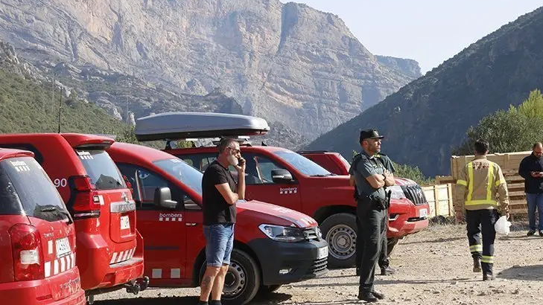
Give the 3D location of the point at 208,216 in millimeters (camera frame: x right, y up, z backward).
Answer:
(-608, -612, -9345)

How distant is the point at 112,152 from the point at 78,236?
2869 millimetres

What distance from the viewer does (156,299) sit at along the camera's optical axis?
1160cm

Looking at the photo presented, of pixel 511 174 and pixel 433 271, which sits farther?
pixel 511 174

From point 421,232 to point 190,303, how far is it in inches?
407

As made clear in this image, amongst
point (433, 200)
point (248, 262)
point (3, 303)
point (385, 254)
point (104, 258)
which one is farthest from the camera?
point (433, 200)

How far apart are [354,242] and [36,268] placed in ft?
27.6

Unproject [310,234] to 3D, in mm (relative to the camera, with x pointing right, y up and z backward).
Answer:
(425, -903, -10657)

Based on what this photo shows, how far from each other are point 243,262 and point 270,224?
50 centimetres

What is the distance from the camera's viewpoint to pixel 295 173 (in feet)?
47.1

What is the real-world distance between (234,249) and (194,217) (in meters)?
0.56

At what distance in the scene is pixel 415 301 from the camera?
10.5 metres

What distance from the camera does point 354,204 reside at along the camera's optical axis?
14.1 m

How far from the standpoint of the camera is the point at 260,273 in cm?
1040

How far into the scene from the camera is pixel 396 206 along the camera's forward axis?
1439cm

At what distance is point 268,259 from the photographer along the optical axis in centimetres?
1028

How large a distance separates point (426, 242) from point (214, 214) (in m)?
9.81

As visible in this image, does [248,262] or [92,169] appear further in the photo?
[248,262]

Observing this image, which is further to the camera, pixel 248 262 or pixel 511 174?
pixel 511 174

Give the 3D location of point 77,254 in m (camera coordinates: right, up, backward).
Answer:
(-1.62, -0.85, -8.14)

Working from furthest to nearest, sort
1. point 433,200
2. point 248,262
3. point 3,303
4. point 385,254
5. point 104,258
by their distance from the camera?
point 433,200, point 385,254, point 248,262, point 104,258, point 3,303

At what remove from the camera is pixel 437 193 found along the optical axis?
2363 cm

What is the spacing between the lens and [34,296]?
6.18 meters
